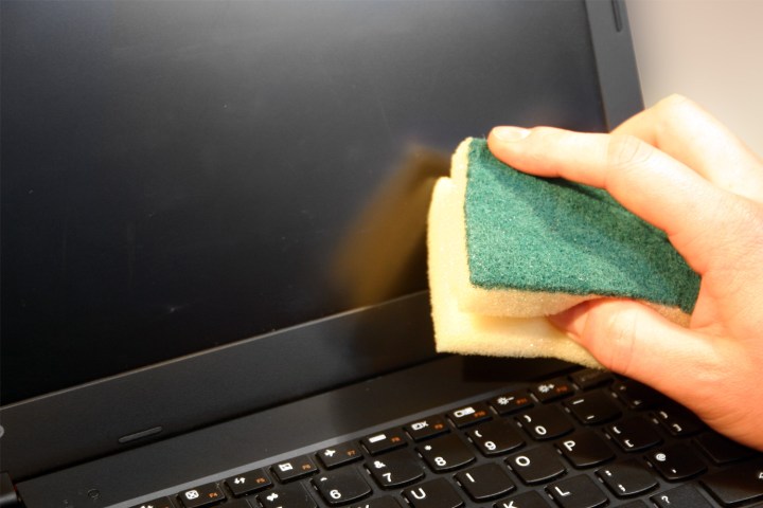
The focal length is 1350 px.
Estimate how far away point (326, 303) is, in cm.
43.6
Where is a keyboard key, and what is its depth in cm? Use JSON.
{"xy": [585, 449], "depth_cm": 40.5}
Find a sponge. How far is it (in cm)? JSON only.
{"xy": [537, 259], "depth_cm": 40.1}
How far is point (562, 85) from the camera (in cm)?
45.4
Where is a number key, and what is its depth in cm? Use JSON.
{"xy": [496, 437], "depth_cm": 40.9}
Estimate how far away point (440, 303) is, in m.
0.43
